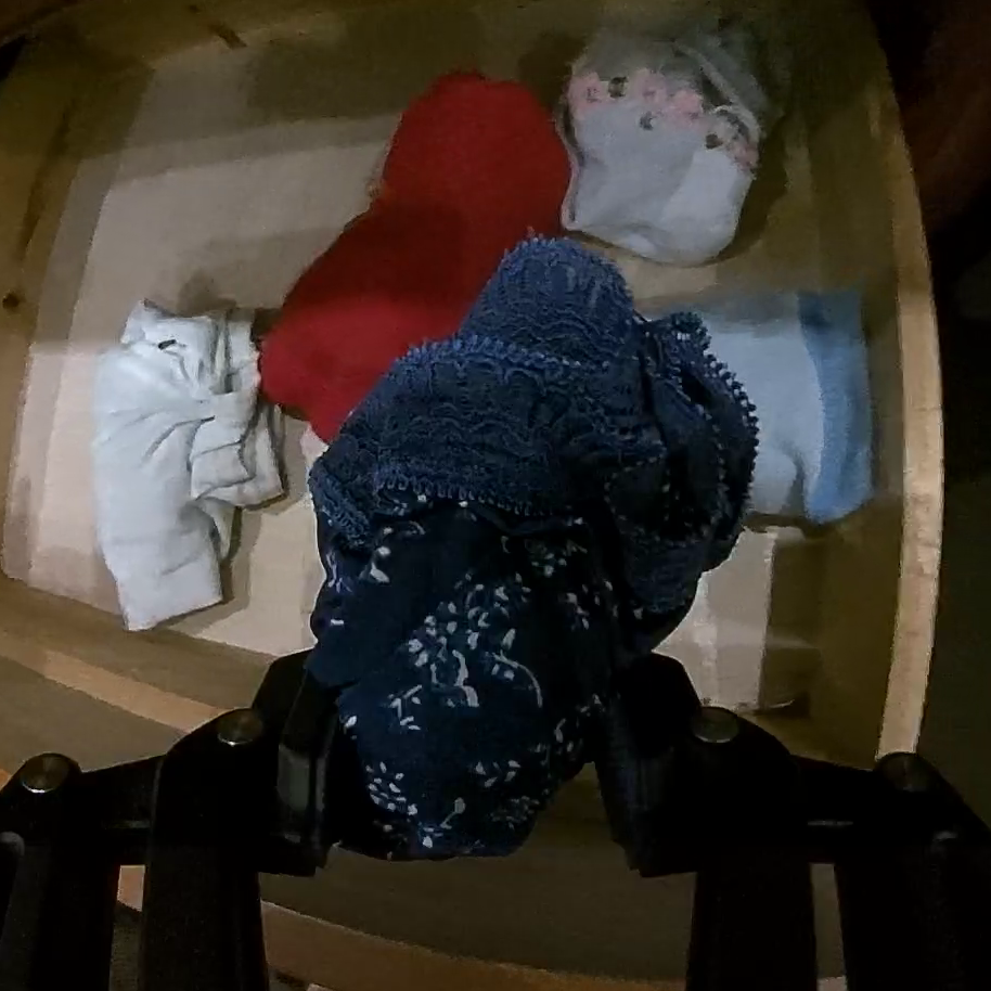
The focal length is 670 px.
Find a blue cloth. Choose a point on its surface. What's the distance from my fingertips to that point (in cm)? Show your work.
Where the fingertips would meet: at (480, 612), depth: about 12.9 cm
Blue cloth: at (529, 498), depth: about 8.0 cm
Ahead = object depth - fingertip depth = 8.0 - 12.9 = -4.9 cm
Right of the fingertips: about 0.5 cm
Down from the fingertips: about -2.8 cm
Total distance = sqrt(ahead^2 + right^2 + down^2) = sqrt((-4.9)^2 + 0.5^2 + (-2.8)^2) = 5.7 cm
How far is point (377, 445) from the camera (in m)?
0.09
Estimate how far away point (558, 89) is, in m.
0.23
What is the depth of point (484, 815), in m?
0.07
